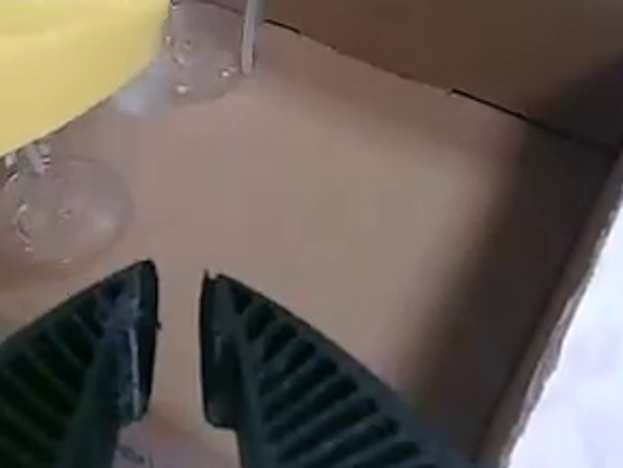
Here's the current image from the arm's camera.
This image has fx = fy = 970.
true distance the point at (322,246) to the point at (490,268) ... 0.046 meters.
the point at (490,268) range from camera ... 0.270 meters.
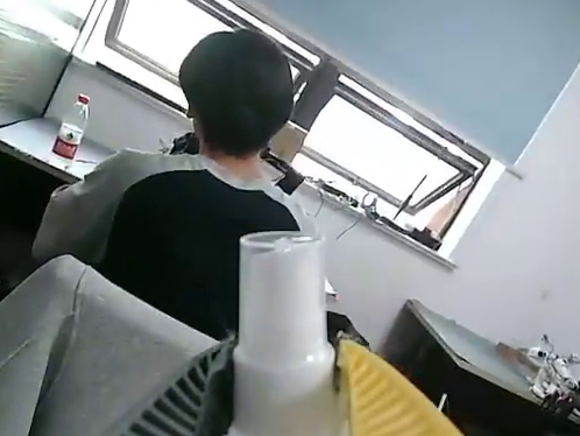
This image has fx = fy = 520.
true distance the point at (416,203) to the point at (472,322) ... 0.648 meters.
the point at (428,133) range from camera ... 2.205 meters.
